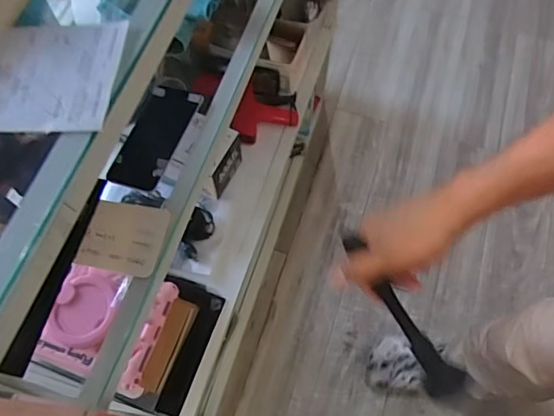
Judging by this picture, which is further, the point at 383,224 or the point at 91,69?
the point at 383,224

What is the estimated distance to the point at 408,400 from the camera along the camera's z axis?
108.6cm

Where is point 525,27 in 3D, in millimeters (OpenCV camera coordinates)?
(748, -543, 1507)

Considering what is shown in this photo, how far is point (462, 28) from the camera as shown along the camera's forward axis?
1.516 meters

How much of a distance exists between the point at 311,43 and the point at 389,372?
71.6cm

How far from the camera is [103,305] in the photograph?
0.803 metres

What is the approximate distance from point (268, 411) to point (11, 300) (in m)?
0.855

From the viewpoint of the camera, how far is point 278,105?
103.8cm

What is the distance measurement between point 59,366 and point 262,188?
1.597 ft

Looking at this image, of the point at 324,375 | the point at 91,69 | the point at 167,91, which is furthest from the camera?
the point at 324,375

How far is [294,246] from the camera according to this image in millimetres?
1239

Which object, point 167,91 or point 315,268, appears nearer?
point 167,91

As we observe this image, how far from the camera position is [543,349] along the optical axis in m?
0.681

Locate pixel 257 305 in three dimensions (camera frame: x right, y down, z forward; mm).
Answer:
(-45, 228, 1169)

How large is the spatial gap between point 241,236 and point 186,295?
0.174 meters

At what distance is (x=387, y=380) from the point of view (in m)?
1.044

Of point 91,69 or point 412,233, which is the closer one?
point 91,69

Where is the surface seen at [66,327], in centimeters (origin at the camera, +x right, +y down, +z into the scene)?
(-32.6, 18.5, 77.8)

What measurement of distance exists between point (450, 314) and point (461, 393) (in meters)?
0.696

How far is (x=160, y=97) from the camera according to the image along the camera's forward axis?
67.6 cm

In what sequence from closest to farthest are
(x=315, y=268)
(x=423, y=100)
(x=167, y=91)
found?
(x=167, y=91), (x=315, y=268), (x=423, y=100)

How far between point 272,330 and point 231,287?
0.294m

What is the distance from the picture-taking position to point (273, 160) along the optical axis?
103.0 centimetres
